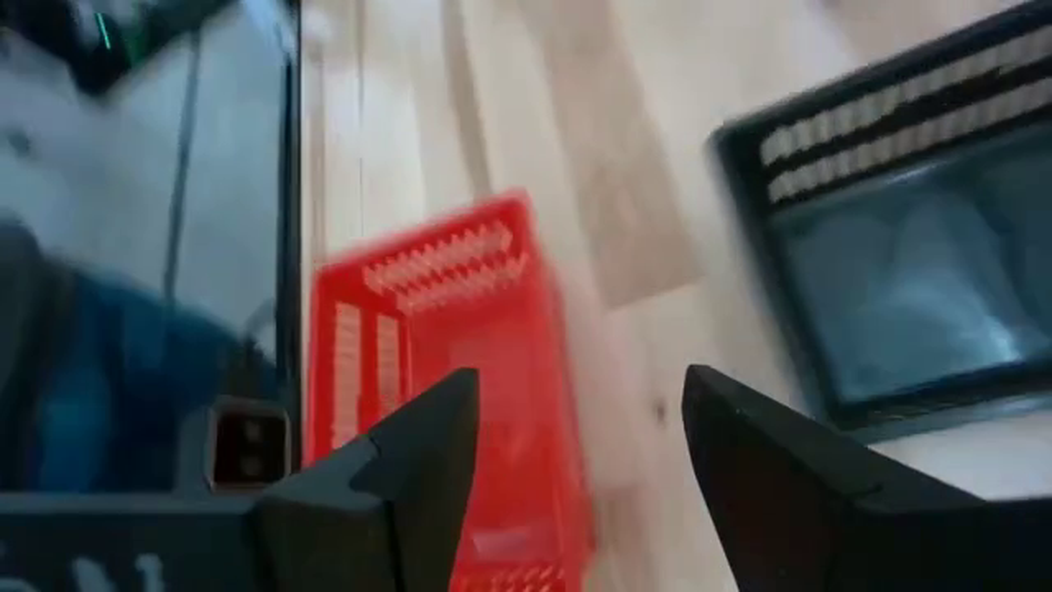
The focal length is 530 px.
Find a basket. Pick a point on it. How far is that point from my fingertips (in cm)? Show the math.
Where the fingertips would meet: pixel (582, 391), depth ~ 10.9 cm
Basket: pixel (885, 171), depth ~ 21.1 cm
Forward = object depth - fingertip depth = 21.1 - 10.9 = 10.2 cm
Right of the fingertips ~ 13.1 cm
Down from the fingertips ~ -7.0 cm
Distance = sqrt(forward**2 + right**2 + down**2) = sqrt(10.2**2 + 13.1**2 + (-7.0)**2) = 18.0 cm
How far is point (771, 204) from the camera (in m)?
0.223
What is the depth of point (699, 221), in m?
0.241
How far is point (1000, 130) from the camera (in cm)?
19.7
